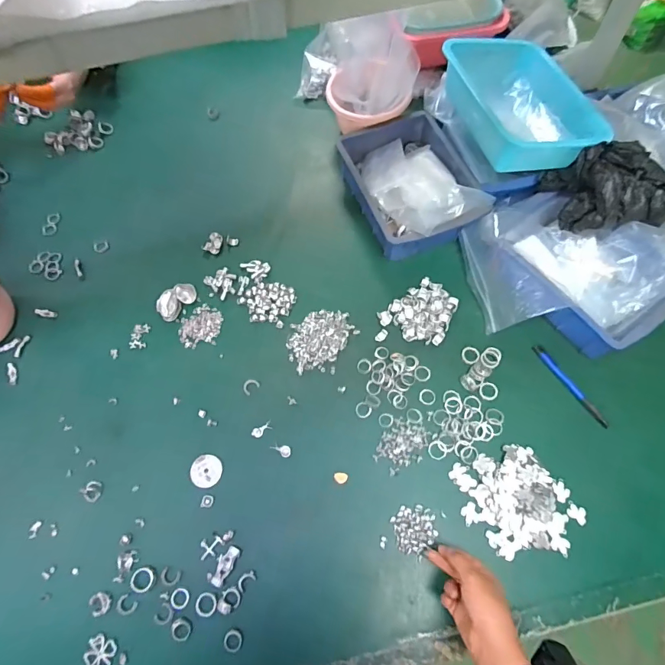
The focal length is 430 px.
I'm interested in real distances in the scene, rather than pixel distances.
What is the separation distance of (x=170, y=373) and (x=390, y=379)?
332 mm

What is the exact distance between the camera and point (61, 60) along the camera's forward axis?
281 millimetres

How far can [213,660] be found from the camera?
0.49 metres

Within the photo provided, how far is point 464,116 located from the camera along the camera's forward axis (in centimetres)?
69.7

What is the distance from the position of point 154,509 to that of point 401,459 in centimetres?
33.6

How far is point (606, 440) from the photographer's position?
57.1 centimetres

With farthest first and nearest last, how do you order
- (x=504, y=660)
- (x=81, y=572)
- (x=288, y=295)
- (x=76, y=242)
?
(x=76, y=242), (x=288, y=295), (x=81, y=572), (x=504, y=660)

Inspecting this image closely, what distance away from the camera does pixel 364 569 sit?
52.9 centimetres

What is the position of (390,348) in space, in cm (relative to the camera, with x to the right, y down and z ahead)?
(8.7, 2.5, 64.1)

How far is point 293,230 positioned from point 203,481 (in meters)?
0.43

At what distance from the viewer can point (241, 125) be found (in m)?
0.85

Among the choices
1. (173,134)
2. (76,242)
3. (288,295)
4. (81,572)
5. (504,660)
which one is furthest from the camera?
(173,134)

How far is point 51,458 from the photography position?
59.9 cm

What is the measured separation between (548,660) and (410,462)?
243 mm

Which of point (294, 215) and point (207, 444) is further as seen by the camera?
point (294, 215)

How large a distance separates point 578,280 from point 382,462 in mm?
408

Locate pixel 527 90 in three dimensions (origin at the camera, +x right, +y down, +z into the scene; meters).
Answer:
(0.330, -0.409, 0.719)

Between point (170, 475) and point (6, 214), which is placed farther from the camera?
point (6, 214)

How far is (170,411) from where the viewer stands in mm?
622

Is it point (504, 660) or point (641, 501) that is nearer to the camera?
point (504, 660)

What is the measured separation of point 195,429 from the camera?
0.61 metres

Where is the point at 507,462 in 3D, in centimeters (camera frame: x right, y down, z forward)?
(23.0, 17.0, 55.8)

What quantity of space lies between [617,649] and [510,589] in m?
0.82
